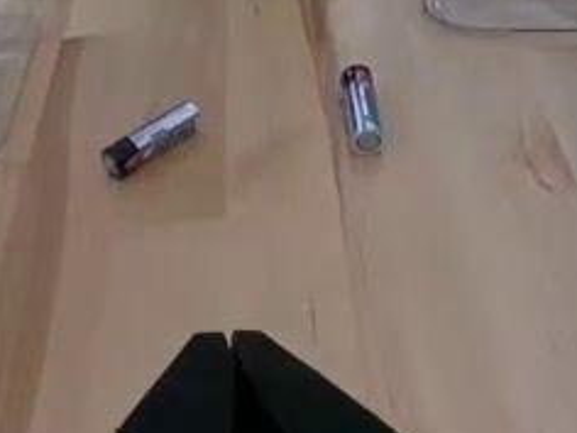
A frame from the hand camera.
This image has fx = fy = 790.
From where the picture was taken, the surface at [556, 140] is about 35.4 cm away.
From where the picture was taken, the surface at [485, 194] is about 33.1 cm away.
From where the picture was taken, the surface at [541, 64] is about 39.4 cm away.
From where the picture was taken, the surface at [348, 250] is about 31.0 cm away.
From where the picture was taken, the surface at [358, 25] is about 42.5 cm away.
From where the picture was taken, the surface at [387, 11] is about 43.6 cm away.
